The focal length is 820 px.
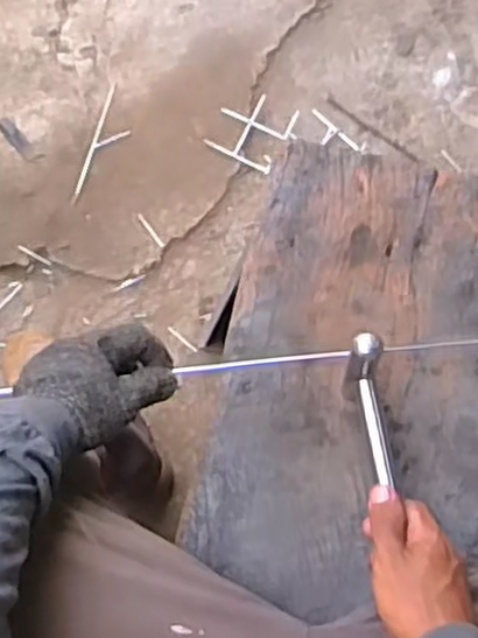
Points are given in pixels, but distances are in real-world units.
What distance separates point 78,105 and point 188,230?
0.27 metres

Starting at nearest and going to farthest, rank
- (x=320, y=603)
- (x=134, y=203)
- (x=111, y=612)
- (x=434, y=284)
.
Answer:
1. (x=111, y=612)
2. (x=320, y=603)
3. (x=434, y=284)
4. (x=134, y=203)

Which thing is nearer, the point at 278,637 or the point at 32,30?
the point at 278,637

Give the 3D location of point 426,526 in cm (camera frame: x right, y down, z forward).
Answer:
(13.5, 14.9, 57.7)

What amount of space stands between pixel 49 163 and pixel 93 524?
77.6cm

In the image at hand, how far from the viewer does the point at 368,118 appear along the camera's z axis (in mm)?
1261

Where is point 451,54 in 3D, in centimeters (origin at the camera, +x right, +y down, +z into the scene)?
(33.2, -41.1, 130.3)

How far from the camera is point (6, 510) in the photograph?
18.60 inches

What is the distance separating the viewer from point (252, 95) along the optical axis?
127.7cm

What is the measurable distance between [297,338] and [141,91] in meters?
0.70

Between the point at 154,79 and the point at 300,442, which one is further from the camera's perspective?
the point at 154,79

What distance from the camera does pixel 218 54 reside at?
1.31m

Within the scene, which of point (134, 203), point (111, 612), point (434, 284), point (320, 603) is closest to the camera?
point (111, 612)

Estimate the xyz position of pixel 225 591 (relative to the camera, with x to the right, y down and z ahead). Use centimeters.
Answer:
(-1.0, 19.3, 56.5)

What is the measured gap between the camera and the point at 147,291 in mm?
1164

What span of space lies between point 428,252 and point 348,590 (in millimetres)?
311

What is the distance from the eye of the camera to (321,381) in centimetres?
70.2

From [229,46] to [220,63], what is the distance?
0.113 ft

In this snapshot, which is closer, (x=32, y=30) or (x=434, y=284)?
(x=434, y=284)

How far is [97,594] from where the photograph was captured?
1.761 feet

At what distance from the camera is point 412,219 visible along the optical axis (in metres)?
0.76

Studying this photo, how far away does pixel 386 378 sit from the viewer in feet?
2.31

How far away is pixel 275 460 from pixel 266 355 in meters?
0.09
